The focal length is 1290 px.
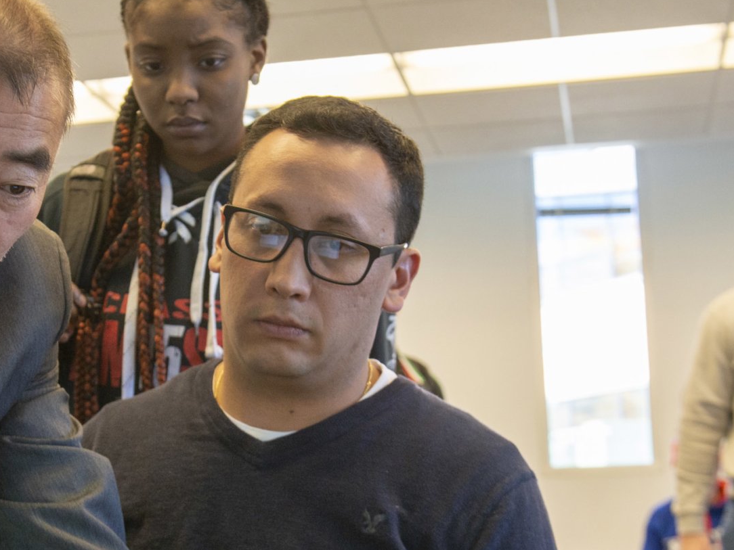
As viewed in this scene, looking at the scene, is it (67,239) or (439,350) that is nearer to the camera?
(67,239)

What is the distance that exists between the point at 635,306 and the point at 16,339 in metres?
7.61

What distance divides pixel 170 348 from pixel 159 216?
21cm

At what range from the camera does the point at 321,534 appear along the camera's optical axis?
1356mm

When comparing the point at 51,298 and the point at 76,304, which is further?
the point at 76,304

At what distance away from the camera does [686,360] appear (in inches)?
333

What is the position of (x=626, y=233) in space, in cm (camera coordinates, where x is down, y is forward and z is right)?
(-28, 865, 168)

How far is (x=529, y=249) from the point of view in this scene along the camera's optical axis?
868 centimetres

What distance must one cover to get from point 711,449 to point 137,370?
2.53 metres

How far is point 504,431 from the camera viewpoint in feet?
27.7

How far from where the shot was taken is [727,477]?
4.02 m

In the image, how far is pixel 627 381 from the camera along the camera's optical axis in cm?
851

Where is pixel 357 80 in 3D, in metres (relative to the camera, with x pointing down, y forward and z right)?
(-1.03, 6.81, -0.05)

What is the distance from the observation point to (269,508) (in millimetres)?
1380

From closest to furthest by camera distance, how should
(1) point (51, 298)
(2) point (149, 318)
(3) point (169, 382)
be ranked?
(1) point (51, 298)
(3) point (169, 382)
(2) point (149, 318)

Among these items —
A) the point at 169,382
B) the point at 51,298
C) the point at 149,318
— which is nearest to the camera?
the point at 51,298

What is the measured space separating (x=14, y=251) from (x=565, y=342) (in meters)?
7.53

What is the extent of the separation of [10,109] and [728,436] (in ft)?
10.9

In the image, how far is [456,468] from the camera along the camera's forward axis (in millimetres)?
1359

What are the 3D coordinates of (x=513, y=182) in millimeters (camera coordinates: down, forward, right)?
(-619, 8728, 965)

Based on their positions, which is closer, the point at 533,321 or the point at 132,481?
the point at 132,481

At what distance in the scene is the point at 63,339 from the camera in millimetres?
1979

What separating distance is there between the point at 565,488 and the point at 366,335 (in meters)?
7.16
